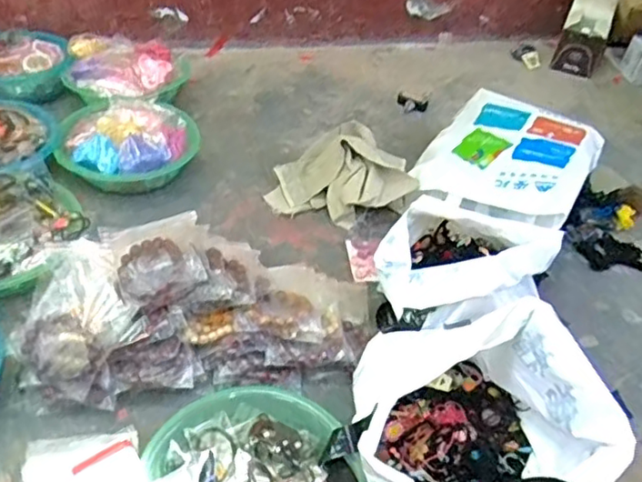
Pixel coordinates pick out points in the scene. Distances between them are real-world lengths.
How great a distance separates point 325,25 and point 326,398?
1078 millimetres

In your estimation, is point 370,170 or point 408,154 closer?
point 370,170

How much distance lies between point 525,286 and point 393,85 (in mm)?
741

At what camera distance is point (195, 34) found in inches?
57.55

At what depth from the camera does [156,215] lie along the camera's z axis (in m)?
1.018

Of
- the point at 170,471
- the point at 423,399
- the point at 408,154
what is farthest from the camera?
the point at 408,154

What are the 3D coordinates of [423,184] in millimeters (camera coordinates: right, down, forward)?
(175, -97, 1036)

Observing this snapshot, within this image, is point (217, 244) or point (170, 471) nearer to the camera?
point (170, 471)

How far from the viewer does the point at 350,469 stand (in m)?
0.653

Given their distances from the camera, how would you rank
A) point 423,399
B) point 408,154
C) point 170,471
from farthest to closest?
point 408,154
point 423,399
point 170,471

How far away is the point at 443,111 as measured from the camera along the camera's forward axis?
1.368 metres

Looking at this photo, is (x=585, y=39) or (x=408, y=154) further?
(x=585, y=39)

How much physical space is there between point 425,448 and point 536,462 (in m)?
0.129

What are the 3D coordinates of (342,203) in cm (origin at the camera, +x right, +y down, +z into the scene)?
(3.7, -6.5, 104.0)

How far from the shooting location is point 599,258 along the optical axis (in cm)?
105.9

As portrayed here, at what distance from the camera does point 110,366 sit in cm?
73.1

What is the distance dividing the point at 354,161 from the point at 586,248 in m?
0.438

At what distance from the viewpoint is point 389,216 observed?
1072mm

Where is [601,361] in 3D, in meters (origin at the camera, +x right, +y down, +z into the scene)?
(0.414, 0.178, 0.892)

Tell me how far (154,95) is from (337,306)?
1.923ft

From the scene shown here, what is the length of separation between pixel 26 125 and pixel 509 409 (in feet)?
2.905

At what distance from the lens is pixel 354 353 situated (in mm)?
802

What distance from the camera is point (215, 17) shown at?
1.445 metres
